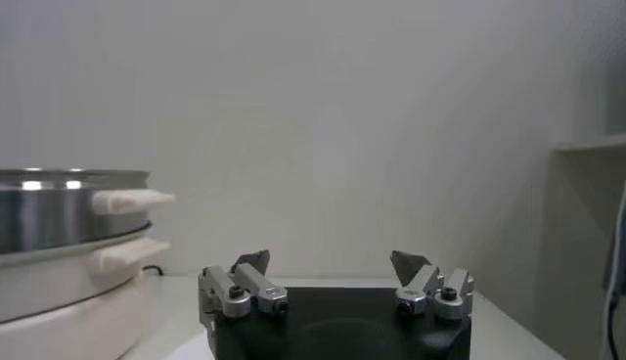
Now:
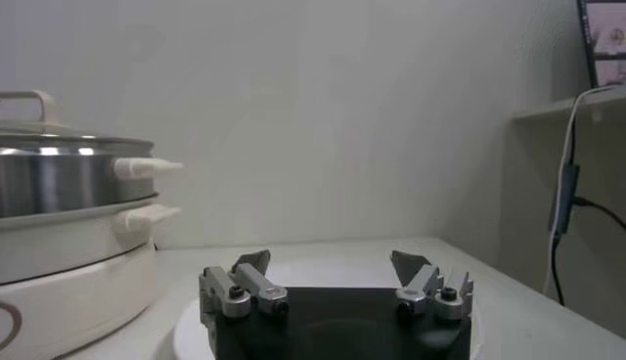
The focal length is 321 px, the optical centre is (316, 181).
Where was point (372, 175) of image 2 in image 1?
[393, 208]
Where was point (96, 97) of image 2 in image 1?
[115, 118]
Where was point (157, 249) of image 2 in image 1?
[161, 274]
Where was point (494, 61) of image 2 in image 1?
[536, 86]
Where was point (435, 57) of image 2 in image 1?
[468, 81]
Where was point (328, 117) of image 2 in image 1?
[346, 144]
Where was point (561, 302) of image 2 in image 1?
out of view
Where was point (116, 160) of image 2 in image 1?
[96, 194]
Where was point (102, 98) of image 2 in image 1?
[120, 119]
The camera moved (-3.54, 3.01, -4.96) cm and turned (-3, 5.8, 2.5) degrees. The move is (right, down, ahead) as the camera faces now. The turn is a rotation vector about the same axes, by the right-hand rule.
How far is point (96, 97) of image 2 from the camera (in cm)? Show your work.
Same point in image 1: (115, 118)
Lens distortion: small
With the camera's turn undone = (115, 118) rotated by (3, -5.8, -2.5) degrees = (61, 105)
Parallax in x = 61 - 96 = -35 px
Pixels from centre = 61 - 316 = -255 px
Depth = (focal length * move right - pixels from centre * move ahead) / parallax = (321 * (-3.54) - (-255) * (-4.96)) / (-35) = (-1136.34 - 1264.8) / (-35) = -2401.14 / (-35) = 68.6 cm
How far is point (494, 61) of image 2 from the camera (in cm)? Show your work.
Same point in image 1: (536, 86)
Lens distortion: small
With the camera's turn undone = (536, 86) rotated by (3, -5.8, -2.5) degrees = (490, 65)
Parallax in x = 490 - 494 = -4 px, too small to triangulate
Estimated depth ≈ 75.0 cm
